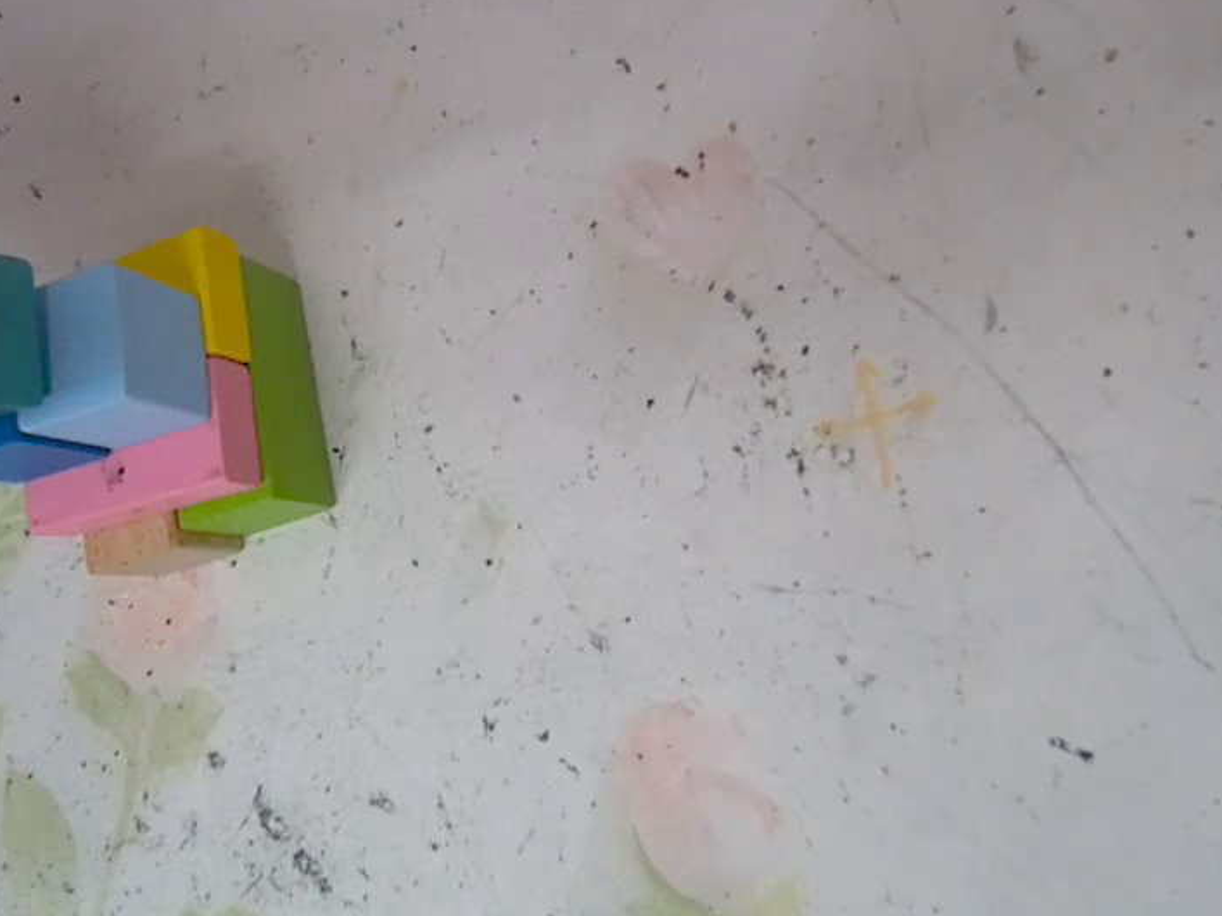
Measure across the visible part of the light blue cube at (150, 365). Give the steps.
True size ~ 3.4 cm
Edges: (47, 345), (208, 377)
Apparent size = sqrt((208 - 47)**2 + (377 - 345)**2) = 164 px
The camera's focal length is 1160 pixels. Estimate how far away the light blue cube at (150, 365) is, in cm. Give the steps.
Depth = focal length * true size / apparent size = 1160 * 3.4 / 164 = 24.0 cm
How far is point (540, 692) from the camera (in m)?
0.281
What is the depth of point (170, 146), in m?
0.340
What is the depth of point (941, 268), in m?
0.257
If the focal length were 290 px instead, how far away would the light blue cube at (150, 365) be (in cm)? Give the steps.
Depth = focal length * true size / apparent size = 290 * 3.4 / 164 = 6.0 cm
